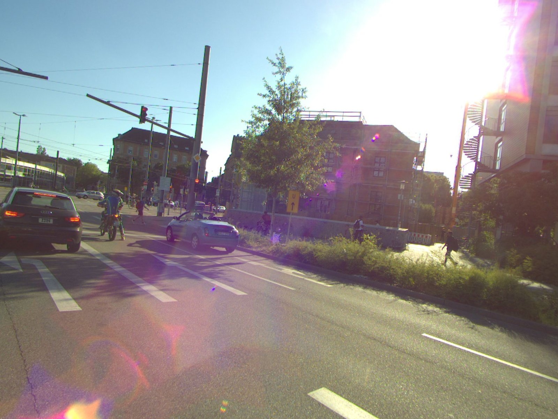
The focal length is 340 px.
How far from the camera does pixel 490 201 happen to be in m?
25.9

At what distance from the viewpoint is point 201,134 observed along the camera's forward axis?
2117 cm

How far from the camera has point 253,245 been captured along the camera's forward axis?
50.8ft

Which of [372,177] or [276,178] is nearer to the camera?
[276,178]

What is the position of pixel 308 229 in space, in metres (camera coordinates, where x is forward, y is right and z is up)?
(25.22, 2.19, -1.42)

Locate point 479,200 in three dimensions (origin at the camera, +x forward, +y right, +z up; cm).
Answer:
(2632, 1568, 66)

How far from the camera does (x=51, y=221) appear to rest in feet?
27.1

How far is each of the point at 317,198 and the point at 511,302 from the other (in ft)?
117

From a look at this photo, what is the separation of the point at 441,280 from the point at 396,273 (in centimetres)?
120

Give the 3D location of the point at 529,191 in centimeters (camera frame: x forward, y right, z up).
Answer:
(2194, 1641, 117)

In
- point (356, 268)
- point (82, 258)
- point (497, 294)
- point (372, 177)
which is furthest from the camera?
point (372, 177)

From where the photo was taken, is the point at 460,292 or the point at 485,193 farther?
the point at 485,193

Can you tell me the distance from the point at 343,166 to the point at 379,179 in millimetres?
4540

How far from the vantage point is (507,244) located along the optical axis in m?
22.4

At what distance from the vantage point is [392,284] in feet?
31.3

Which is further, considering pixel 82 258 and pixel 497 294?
pixel 82 258

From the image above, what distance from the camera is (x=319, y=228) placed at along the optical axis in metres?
24.9

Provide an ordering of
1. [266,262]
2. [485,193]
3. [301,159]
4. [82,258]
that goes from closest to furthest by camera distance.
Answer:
[82,258]
[266,262]
[301,159]
[485,193]

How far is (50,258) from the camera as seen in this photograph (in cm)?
776

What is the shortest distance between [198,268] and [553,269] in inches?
524

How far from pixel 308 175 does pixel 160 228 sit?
11620 millimetres

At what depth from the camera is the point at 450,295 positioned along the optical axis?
27.2ft

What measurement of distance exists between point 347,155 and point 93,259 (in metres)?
36.4
